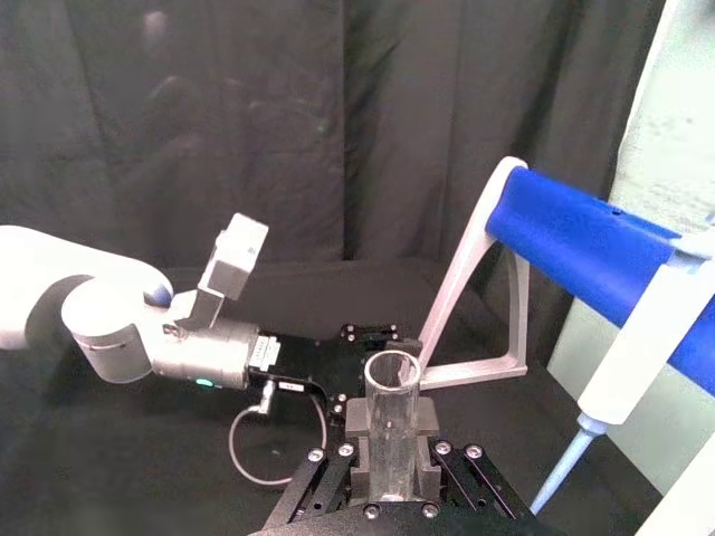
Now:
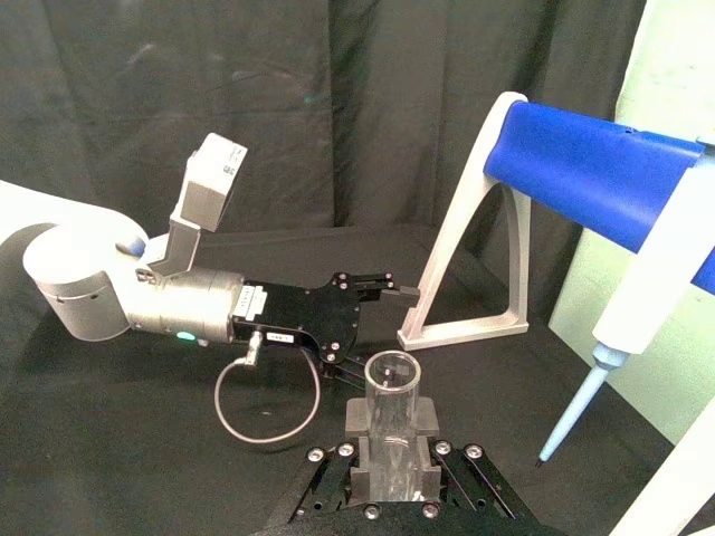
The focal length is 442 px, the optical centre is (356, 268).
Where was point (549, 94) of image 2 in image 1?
[553, 139]
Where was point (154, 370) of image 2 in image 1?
[171, 405]
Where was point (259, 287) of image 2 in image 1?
[273, 338]
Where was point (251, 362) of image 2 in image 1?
[265, 410]
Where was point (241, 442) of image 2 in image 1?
[252, 483]
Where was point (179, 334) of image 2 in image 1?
[198, 380]
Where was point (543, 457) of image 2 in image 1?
[535, 507]
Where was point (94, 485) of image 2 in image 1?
[114, 519]
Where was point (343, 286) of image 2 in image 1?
[351, 338]
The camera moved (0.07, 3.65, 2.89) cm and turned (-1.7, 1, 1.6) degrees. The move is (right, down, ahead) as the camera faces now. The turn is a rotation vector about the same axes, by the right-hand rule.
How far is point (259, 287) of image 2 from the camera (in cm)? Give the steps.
Match in image 1: (273, 338)
Lens distortion: small
With the camera's turn undone = (273, 338) rotated by (1.7, -1, -1.6) degrees = (267, 327)
Shift in y = 327 - 287 = 40 px
Pixels from centre = 327 - 268 = 59 px
Depth = (focal length × move down - pixels from centre × move ahead) / shift = (442 × 3.65 - 59 × 2.89) / 40 = (1613.3 - 170.51) / 40 = 1442.79 / 40 = 36.1 cm
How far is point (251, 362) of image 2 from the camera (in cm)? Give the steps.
Match in image 1: (265, 410)
Lens distortion: small
With the camera's turn undone = (265, 410) rotated by (1.7, -1, -1.6) degrees = (262, 399)
Shift in y = 399 - 362 = 37 px
Pixels from centre = 399 - 268 = 131 px
Depth = (focal length × move down - pixels from centre × move ahead) / shift = (442 × 3.65 - 131 × 2.89) / 37 = (1613.3 - 378.59) / 37 = 1234.71 / 37 = 33.4 cm
